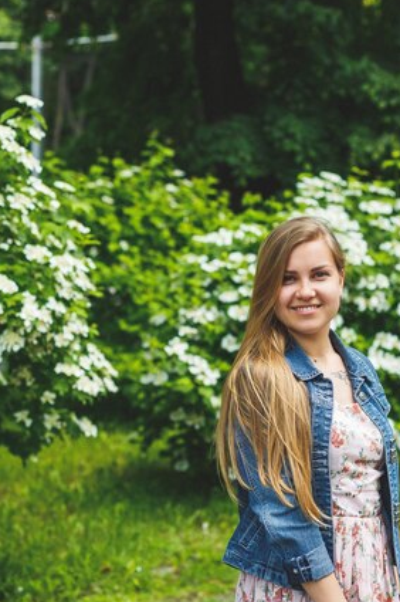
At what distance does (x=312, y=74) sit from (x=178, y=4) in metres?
2.61

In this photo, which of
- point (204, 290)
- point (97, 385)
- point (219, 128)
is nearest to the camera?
point (97, 385)

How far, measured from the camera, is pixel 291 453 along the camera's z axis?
2362mm

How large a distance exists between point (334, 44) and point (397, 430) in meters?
5.68

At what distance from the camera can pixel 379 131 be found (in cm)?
1027

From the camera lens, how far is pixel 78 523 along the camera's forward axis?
223 inches

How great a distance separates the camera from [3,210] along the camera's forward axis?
446cm

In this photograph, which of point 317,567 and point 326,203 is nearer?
point 317,567

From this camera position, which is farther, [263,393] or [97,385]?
[97,385]

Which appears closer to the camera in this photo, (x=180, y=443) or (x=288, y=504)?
(x=288, y=504)

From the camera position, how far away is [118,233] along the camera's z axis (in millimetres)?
7705

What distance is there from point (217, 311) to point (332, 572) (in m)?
3.66

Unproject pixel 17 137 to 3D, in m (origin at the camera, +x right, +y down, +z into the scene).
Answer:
(-0.84, -0.76, 4.73)

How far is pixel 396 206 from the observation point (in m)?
6.36

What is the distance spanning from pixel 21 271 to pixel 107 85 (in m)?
8.89

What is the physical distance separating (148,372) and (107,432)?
2263 mm

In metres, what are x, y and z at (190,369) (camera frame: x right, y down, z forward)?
(-0.05, 0.38, 5.70)

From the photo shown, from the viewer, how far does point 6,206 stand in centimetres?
447

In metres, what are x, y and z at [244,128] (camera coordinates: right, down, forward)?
(0.46, -1.79, 10.62)

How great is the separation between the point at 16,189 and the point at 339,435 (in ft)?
8.18

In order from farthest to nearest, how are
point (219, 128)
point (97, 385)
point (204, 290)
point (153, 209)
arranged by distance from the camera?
point (219, 128), point (153, 209), point (204, 290), point (97, 385)

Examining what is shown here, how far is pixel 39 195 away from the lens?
15.5 feet

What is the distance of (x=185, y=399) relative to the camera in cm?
580
